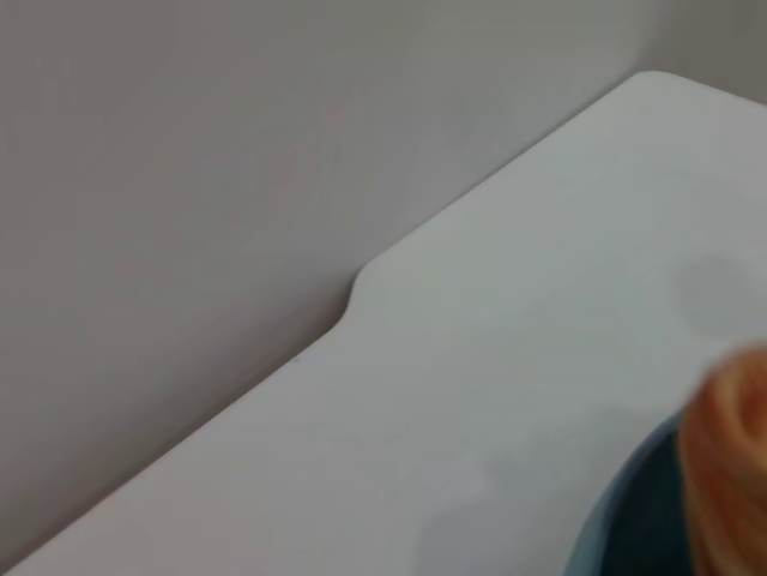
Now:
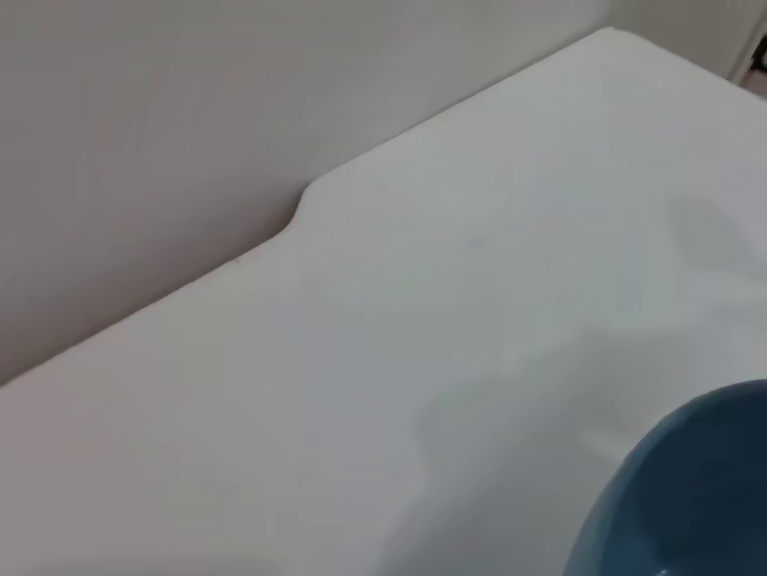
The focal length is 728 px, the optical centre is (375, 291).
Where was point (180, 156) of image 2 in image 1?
[236, 267]
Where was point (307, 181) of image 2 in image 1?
[356, 271]
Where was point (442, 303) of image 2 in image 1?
[507, 379]
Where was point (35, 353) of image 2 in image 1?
[117, 469]
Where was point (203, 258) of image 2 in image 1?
[267, 356]
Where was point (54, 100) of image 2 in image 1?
[114, 239]
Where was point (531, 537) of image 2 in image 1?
out of view
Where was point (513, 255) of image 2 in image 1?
[575, 320]
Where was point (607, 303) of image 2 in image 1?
[679, 362]
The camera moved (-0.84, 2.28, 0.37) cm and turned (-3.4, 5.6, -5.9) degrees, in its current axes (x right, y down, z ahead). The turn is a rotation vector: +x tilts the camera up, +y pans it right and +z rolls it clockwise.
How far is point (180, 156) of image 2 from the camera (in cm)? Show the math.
Same point in image 1: (236, 267)
Lens distortion: small
With the camera's turn undone = (236, 267) rotated by (3.4, -5.6, 5.9) degrees = (166, 204)
Parallax in y = 204 - 156 = 48 px
Pixels from centre = 204 - 291 = -87 px
Depth = (focal length · move down - pixels from centre · move ahead) / parallax = (728 · 2.28 - (-87) · 0.37) / 48 = (1659.84 - (-32.19)) / 48 = 1692.03 / 48 = 35.3 cm
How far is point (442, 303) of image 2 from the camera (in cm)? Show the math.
Same point in image 1: (507, 379)
Lens distortion: small
With the camera's turn undone = (507, 379) rotated by (3.4, -5.6, 5.9) degrees = (427, 344)
Parallax in y = 344 - 303 = 41 px
Pixels from centre = 344 - 291 = 53 px
Depth = (focal length · move down - pixels from centre · move ahead) / parallax = (728 · 2.28 - 53 · 0.37) / 41 = (1659.84 - 19.61) / 41 = 1640.23 / 41 = 40.0 cm
